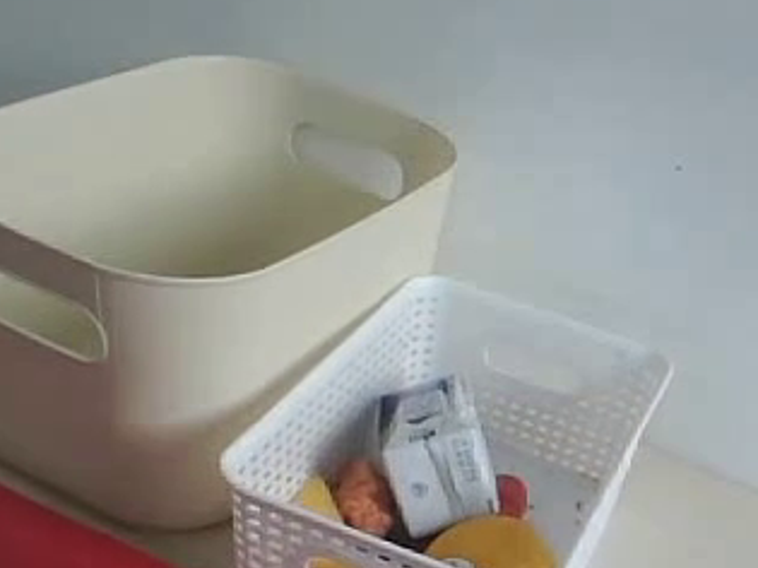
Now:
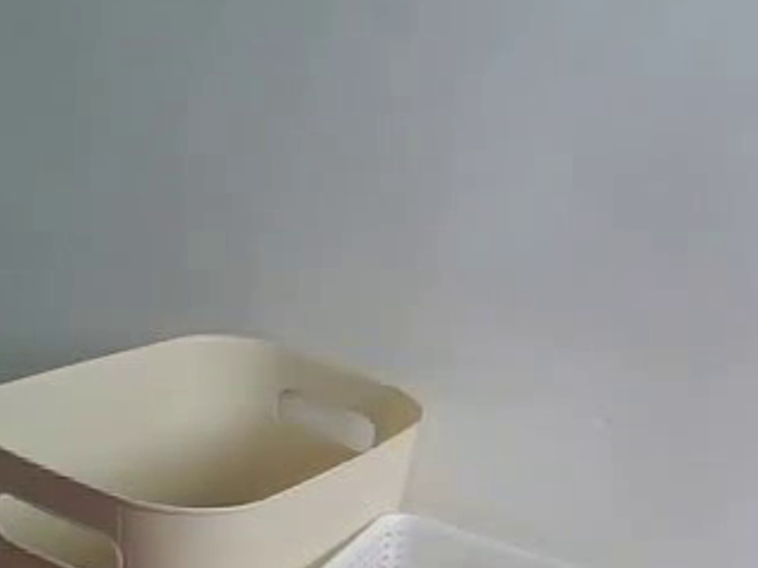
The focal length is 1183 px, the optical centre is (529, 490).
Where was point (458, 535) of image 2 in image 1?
[498, 302]
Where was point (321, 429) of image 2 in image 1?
[342, 172]
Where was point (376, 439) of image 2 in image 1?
[405, 186]
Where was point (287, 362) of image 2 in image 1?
[302, 91]
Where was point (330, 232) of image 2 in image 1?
out of view
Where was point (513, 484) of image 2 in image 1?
[563, 241]
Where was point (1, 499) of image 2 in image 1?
out of view
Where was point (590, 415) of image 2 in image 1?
[655, 158]
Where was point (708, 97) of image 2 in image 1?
out of view
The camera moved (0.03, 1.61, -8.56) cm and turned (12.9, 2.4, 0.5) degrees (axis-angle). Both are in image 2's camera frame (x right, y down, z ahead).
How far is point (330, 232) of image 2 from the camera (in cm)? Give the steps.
Match in image 1: out of view, so can't triangulate
Depth by eye ≈ 75.3 cm
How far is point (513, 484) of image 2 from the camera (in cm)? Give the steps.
Match in image 1: (563, 241)
Lens distortion: small
Without the rotation = (563, 241) rotated by (-12.9, -2.4, -0.5) degrees = (512, 511)
Parallax in y = 511 - 484 = 27 px
Pixels from centre = 511 - 490 = 21 px
Depth = (focal length * move down - pixels from centre * move ahead) / parallax = (1183 * 1.61 - 21 * (-8.56)) / 27 = (1904.63 - (-179.76)) / 27 = 2084.39 / 27 = 77.2 cm
